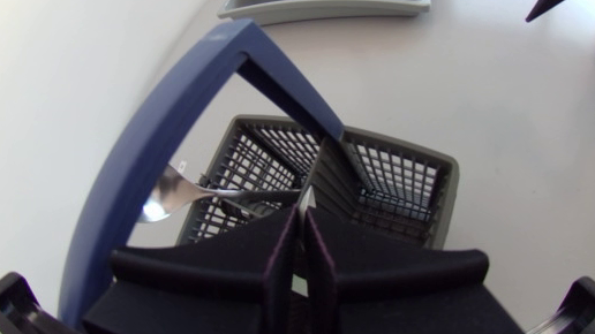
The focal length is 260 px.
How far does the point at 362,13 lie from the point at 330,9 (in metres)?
0.048

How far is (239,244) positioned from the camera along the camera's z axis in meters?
0.063

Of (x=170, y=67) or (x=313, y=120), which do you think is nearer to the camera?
(x=313, y=120)

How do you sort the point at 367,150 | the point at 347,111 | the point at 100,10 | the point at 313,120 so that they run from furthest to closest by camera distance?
the point at 100,10
the point at 347,111
the point at 367,150
the point at 313,120

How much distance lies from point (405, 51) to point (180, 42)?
535 mm

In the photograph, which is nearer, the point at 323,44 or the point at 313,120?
the point at 313,120

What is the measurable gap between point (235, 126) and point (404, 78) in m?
0.200

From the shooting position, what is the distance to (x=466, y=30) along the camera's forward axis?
0.251m

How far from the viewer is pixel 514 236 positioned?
0.167 m

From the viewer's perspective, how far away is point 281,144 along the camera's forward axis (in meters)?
0.190

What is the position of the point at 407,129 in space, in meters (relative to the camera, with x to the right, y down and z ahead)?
(0.112, -0.036, 0.246)

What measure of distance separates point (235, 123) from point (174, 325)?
160 millimetres

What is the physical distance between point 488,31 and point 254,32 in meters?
0.336

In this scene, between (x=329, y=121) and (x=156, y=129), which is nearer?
(x=156, y=129)

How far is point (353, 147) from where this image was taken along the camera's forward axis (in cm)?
15.1

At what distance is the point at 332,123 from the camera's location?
0.129m

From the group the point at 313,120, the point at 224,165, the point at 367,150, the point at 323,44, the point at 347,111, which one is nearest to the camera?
the point at 313,120

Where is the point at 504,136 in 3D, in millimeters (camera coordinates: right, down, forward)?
(205, -25, 198)

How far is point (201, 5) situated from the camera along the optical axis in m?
0.604

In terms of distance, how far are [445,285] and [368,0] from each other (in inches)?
13.59

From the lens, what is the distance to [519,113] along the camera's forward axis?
0.642ft

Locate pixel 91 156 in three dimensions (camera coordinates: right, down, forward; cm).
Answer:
(-45.5, -1.2, 44.8)

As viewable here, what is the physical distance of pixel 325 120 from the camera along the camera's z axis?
4.78 inches
